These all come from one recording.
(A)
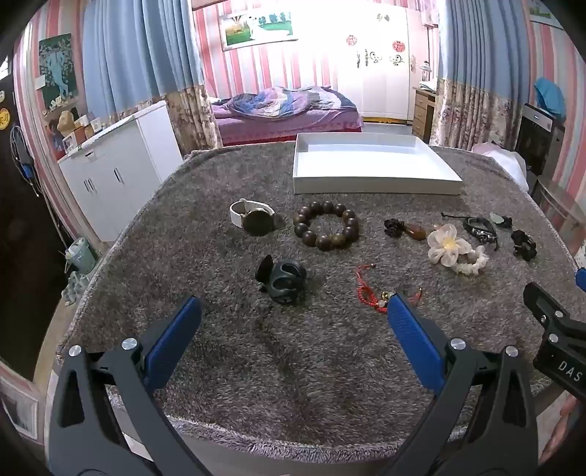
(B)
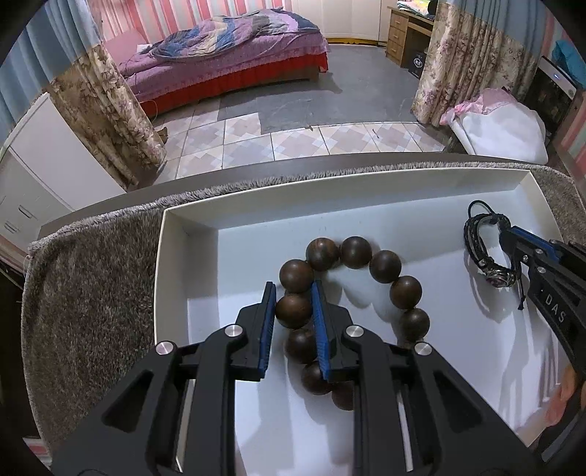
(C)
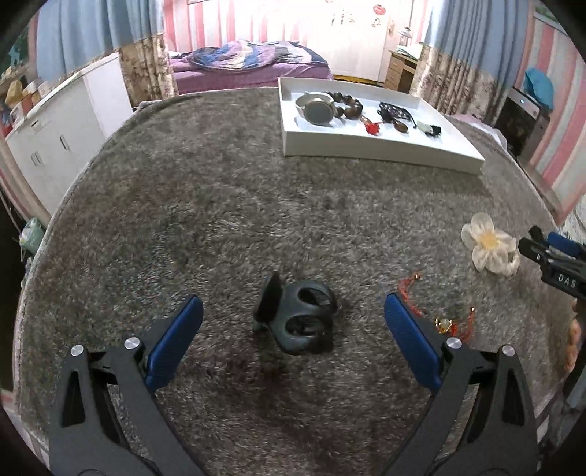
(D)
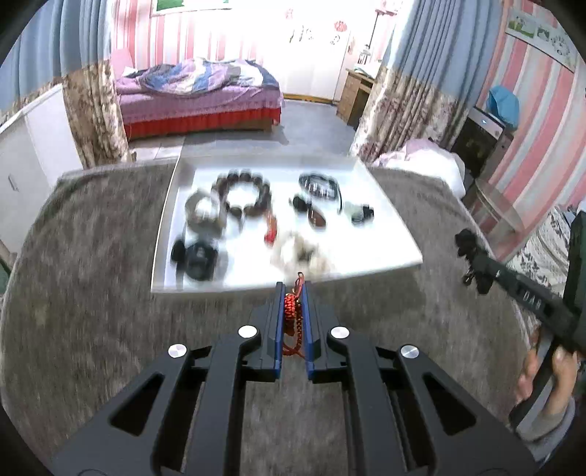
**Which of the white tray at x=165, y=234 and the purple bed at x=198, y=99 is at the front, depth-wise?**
white tray

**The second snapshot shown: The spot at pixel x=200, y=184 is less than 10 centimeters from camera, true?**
nope

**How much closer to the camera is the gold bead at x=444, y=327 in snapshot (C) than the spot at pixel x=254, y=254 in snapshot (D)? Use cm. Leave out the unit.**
13.1

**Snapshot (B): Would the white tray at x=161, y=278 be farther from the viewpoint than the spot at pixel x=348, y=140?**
nope

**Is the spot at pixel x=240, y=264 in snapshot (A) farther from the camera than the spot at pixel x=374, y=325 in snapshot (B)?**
yep

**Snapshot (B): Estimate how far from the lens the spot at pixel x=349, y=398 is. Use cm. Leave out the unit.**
8.8

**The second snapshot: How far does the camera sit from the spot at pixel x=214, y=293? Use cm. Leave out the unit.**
13.6

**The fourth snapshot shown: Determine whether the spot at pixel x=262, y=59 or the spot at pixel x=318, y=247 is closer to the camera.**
spot at pixel x=318, y=247

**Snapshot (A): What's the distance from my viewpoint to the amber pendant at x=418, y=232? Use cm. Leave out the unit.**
28.5

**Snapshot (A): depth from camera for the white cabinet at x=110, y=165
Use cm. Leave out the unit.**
98.3

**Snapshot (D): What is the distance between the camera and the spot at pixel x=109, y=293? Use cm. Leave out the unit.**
19.2

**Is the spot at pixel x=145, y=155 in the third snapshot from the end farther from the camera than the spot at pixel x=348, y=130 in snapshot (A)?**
nope

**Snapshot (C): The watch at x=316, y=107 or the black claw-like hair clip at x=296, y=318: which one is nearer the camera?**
black claw-like hair clip

